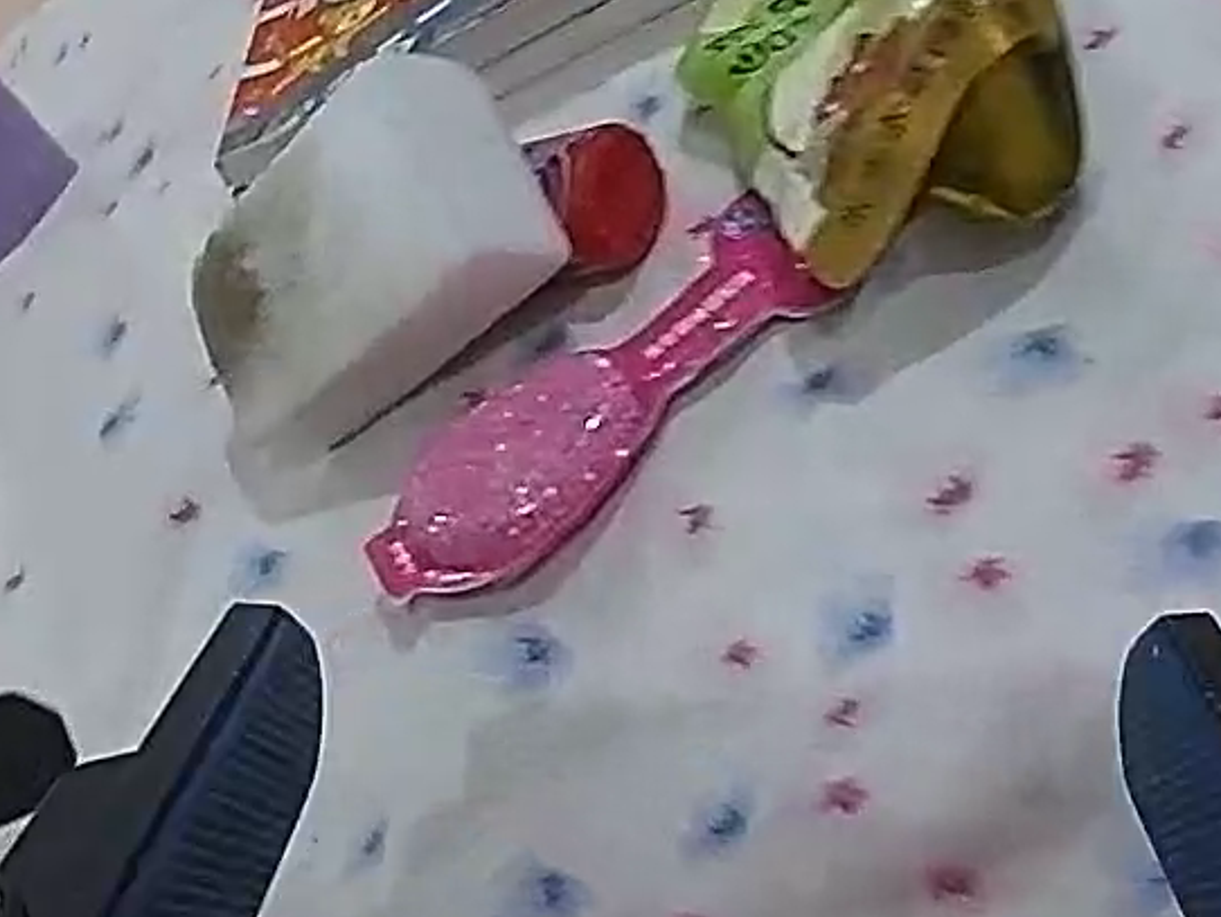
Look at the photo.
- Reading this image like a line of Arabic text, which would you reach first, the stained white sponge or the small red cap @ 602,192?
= the small red cap
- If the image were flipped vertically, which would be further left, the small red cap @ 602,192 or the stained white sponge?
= the stained white sponge
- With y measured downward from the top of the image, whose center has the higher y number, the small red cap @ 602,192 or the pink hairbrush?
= the pink hairbrush
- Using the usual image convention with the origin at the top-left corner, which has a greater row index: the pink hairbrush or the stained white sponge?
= the pink hairbrush
